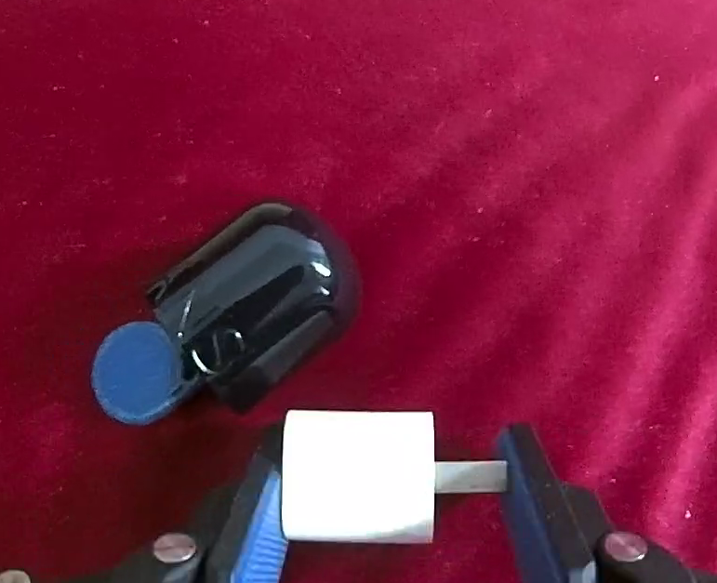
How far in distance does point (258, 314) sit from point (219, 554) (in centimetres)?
5.1

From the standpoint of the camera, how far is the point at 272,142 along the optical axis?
0.552 ft

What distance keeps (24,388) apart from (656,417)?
6.92 inches

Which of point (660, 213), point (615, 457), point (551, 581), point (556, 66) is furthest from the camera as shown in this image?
point (556, 66)

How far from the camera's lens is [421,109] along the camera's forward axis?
16.9cm

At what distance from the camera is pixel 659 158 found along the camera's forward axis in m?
0.16

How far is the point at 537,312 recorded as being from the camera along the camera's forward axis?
0.474 ft

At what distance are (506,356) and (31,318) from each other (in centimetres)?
13.7

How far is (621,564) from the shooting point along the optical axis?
68mm

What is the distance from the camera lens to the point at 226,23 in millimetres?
190

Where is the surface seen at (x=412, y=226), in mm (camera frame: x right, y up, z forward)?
(15, 18, 155)

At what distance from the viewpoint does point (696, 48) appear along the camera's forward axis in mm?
176

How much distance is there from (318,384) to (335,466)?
3.6 centimetres

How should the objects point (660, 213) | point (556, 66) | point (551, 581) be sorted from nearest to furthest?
point (551, 581) < point (660, 213) < point (556, 66)

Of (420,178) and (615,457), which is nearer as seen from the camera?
(615,457)

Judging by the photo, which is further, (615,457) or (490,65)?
(490,65)

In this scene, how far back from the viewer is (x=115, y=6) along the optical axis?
0.657 feet

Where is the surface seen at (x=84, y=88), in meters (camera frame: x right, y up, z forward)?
(-0.102, 0.074, 0.184)

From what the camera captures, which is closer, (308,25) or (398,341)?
(398,341)

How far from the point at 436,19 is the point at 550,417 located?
0.456 ft

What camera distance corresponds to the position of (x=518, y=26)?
181mm

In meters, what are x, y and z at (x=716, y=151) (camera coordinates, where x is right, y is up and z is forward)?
(0.119, 0.047, 0.160)

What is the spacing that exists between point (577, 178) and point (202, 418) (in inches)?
4.92
